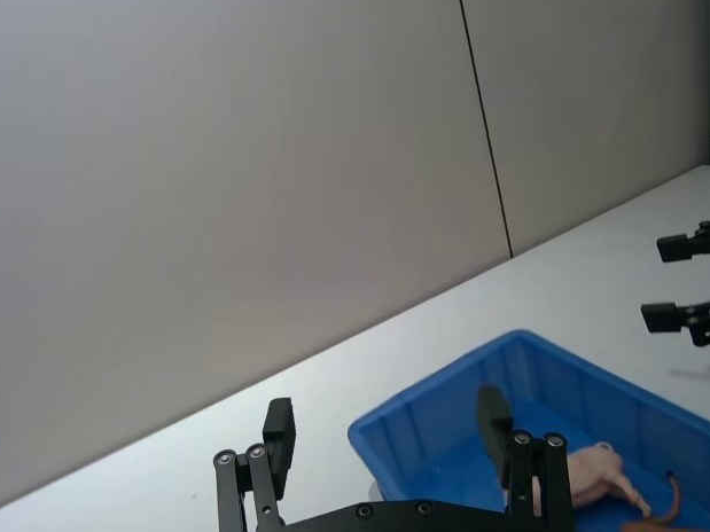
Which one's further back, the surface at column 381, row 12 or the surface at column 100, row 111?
surface at column 381, row 12
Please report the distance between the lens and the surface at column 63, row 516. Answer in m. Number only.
0.452
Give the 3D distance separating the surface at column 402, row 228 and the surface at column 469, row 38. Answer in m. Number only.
0.275
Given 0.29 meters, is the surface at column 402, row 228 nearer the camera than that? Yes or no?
no
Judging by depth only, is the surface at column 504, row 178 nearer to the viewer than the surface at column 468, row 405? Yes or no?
no
